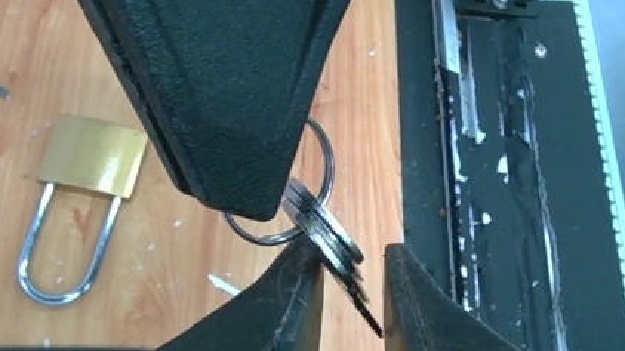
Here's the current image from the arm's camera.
Operator: Would cropping away the right half of this picture keep the brass padlock in view?
(a) yes (b) no
Robot: (a) yes
Operator: If arms enter from the left and right edges of the photo and the nearer arm always does the grasp, should the right arm take the brass padlock?
(a) no (b) yes
Robot: (a) no
